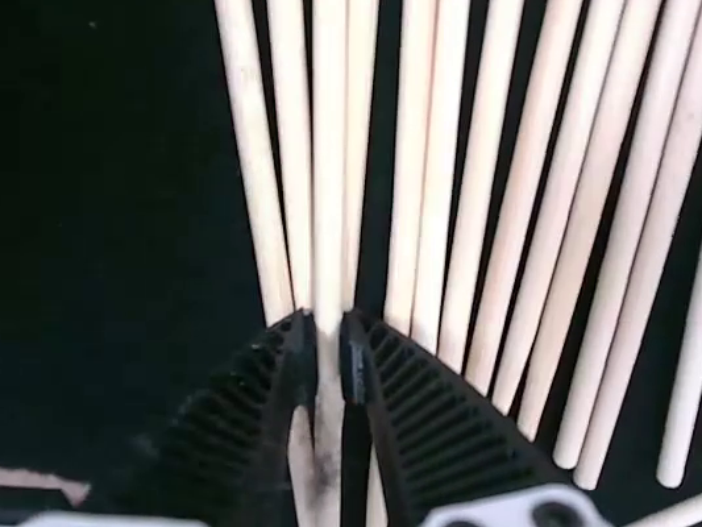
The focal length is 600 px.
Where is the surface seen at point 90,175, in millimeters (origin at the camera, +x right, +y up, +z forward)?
(-49, 17, 114)

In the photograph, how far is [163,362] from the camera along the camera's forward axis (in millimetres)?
134

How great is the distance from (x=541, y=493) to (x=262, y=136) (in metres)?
0.078

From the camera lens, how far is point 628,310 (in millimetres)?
133

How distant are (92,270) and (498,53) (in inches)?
3.53

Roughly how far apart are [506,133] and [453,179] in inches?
0.55

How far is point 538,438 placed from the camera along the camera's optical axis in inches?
5.89

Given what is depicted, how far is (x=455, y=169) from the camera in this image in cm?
12.3

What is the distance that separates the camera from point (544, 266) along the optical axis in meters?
0.127

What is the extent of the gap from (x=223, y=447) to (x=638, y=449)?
110 mm

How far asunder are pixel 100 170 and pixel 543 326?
0.322ft

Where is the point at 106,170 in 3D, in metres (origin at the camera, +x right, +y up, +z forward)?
(-0.046, 0.018, 0.114)

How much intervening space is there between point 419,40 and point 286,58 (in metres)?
0.025

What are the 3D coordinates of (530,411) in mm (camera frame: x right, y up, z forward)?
(43, -35, 143)

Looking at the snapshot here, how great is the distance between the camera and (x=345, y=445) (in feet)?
0.487

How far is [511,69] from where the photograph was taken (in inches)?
4.49

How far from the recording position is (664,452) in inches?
5.87

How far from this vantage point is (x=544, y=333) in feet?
0.444
